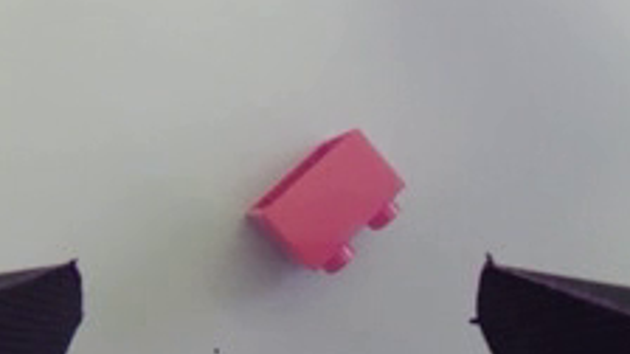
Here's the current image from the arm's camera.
### How wide should I open the fingers to get around the small red brick? [m]
0.022 metres.

### Can u tell how long the small red brick is
[m]
0.034 metres.

